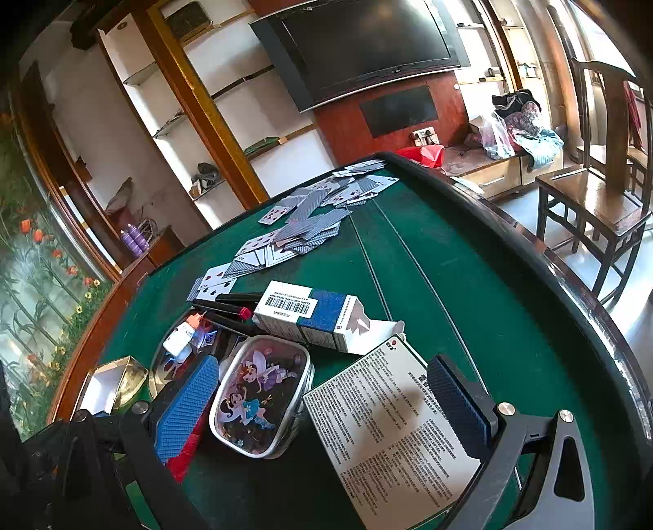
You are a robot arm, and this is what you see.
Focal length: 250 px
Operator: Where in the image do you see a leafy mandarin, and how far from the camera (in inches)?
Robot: no leafy mandarin visible
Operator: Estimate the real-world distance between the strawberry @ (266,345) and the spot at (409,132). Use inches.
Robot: not in frame
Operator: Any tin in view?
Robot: yes
